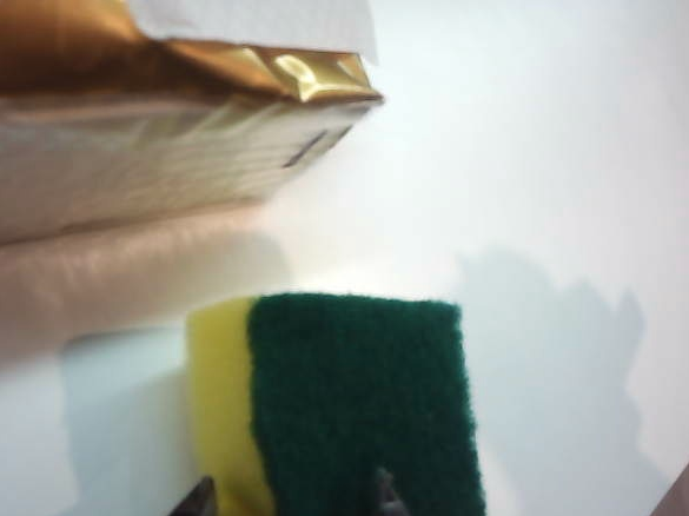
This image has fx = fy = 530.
Trimming the picture strip by strip from its top, does the sponge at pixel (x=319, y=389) survive longer than the gold tissue pack?
yes
Would a coin placed midway between the gold tissue pack and the sponge be on the right of the sponge in the photo?
no
Shifting the sponge which way, right or left in the camera view, would widen the horizontal gap between it and the gold tissue pack?
right
Which of the gold tissue pack or the sponge leaves more empty space between itself and the top of the image?
the sponge
